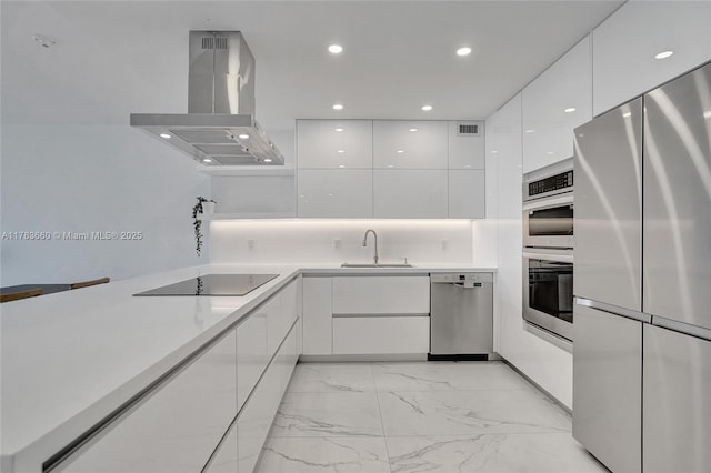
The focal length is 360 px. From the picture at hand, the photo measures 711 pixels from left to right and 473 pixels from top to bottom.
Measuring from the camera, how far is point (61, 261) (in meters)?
4.19

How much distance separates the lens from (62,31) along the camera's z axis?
86.2 inches

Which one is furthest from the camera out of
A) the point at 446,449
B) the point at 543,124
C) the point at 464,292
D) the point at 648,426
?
the point at 464,292

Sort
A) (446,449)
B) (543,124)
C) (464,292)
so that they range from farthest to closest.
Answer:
(464,292), (543,124), (446,449)

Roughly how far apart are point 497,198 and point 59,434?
351 centimetres

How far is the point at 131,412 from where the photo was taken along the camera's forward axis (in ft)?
2.33

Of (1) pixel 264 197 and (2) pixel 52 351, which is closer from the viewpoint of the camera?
(2) pixel 52 351

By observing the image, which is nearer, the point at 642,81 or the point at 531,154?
the point at 642,81

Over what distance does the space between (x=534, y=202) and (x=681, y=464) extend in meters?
1.76

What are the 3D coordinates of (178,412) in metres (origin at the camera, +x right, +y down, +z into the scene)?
(-0.44, 0.44, 0.90)

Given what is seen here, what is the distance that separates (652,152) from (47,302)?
2.52 metres

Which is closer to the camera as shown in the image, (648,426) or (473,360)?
(648,426)

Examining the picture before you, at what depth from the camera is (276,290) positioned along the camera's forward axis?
85.5 inches

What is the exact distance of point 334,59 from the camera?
8.11 ft

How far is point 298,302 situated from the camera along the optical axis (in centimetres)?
330

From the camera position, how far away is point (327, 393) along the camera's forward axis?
109 inches

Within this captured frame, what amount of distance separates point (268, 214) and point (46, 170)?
109 inches

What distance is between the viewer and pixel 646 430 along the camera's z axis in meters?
1.50

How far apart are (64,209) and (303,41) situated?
3726 millimetres

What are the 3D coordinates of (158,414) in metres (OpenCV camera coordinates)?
(-0.44, 0.40, 0.81)

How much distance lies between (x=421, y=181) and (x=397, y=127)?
2.03ft

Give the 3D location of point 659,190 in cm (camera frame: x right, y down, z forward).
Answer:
(120, -18, 142)

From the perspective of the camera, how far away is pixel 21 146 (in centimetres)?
416
